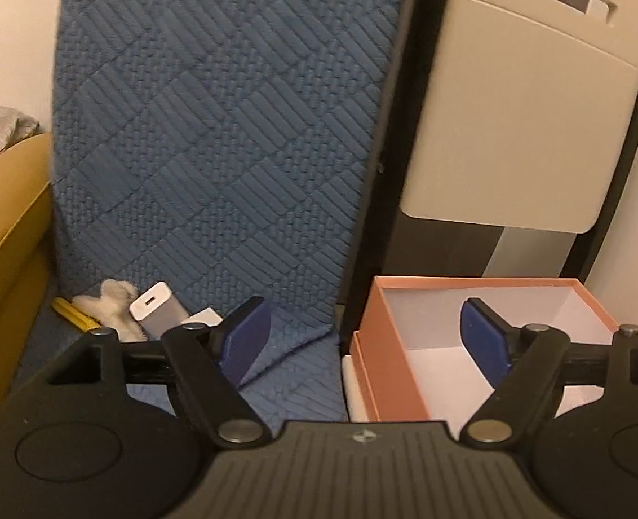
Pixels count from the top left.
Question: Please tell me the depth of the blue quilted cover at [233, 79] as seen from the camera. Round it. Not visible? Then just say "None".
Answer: That's 39 centimeters.

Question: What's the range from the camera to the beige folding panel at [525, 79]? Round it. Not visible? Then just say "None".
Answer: It's roughly 40 centimeters from the lens.

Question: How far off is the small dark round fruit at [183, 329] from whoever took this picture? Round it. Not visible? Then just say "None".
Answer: None

